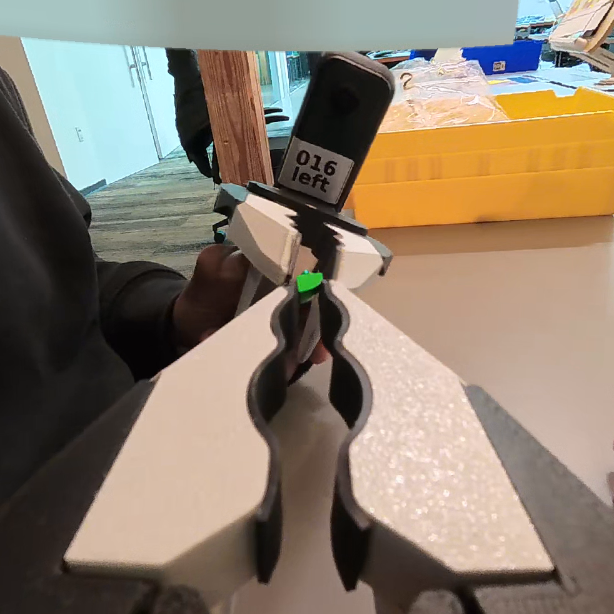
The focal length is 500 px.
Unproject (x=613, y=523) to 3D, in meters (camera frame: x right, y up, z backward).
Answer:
(0.042, -0.030, -0.068)

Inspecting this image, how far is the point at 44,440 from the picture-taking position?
0.23 meters

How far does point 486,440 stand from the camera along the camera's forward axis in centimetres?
8.1

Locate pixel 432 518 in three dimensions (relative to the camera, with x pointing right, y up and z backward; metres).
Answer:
(0.018, -0.030, -0.068)

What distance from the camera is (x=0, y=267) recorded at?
9.18 inches

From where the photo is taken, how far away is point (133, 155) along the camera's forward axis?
16.443 feet

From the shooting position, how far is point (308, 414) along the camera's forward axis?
28.9 cm

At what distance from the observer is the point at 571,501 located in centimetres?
7.1

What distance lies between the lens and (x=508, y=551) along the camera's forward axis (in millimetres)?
64

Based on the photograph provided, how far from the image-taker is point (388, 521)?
0.07 m

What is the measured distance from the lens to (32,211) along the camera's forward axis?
0.28m

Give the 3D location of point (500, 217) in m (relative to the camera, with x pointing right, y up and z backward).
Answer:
(0.204, 0.091, -0.533)
